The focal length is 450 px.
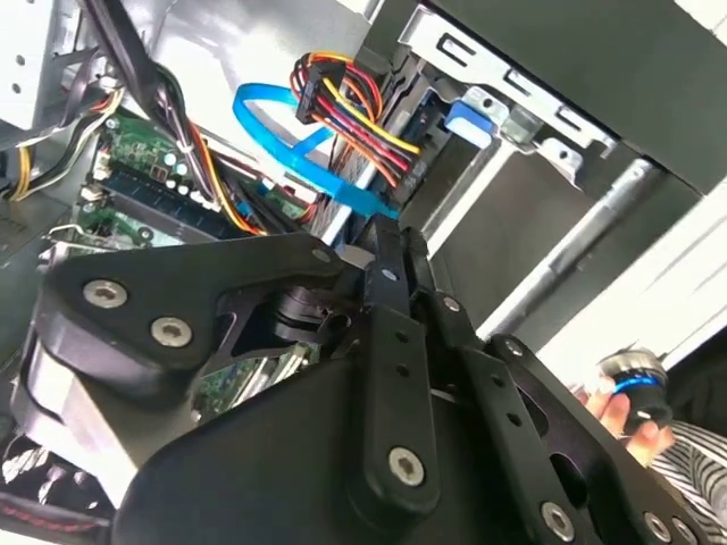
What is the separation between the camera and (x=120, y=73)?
0.662ft

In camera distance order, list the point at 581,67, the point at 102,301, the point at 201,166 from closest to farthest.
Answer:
the point at 102,301, the point at 581,67, the point at 201,166

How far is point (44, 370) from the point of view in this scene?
7.2 centimetres

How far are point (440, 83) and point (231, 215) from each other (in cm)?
17.0

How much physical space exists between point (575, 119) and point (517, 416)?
0.351 ft

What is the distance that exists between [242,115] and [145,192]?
176mm

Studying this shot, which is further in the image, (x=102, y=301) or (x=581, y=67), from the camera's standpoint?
(x=581, y=67)

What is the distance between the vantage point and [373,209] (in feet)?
0.580

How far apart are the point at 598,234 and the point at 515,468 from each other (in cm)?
12.4

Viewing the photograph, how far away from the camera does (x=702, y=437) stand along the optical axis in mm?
670

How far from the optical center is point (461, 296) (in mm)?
277

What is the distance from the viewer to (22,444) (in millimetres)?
326

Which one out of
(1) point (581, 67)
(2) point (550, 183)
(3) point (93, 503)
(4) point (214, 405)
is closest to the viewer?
(1) point (581, 67)

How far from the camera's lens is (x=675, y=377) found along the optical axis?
66.7 cm

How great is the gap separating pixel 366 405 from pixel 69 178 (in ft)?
1.149

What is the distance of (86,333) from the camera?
0.067 m

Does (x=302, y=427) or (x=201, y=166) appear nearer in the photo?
(x=302, y=427)

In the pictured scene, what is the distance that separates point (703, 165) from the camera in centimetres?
15.1

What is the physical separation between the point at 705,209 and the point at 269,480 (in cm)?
41.0

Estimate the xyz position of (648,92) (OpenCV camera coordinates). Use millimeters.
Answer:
(89, -55, 139)

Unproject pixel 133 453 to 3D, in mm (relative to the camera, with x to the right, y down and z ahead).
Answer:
(-33, 27, 64)

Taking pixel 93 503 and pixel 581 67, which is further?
pixel 93 503

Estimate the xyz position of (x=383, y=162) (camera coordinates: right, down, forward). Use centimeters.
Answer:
(0.8, -4.0, 17.1)
